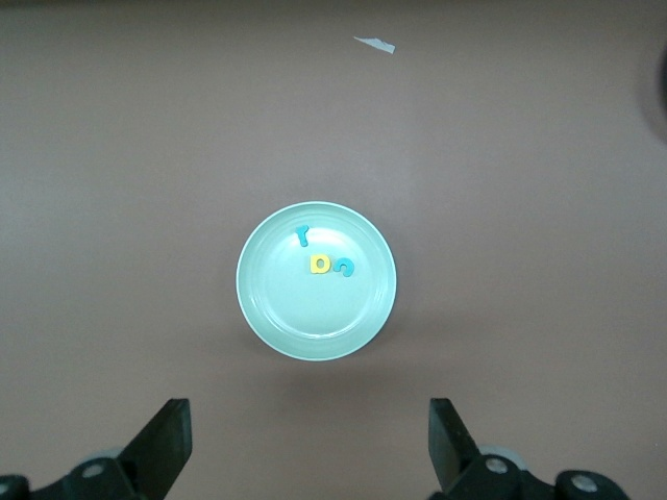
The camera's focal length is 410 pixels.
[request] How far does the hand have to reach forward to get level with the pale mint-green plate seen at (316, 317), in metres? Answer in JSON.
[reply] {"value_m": 0.351}
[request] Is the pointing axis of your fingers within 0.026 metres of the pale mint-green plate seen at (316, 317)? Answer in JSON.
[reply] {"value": false}
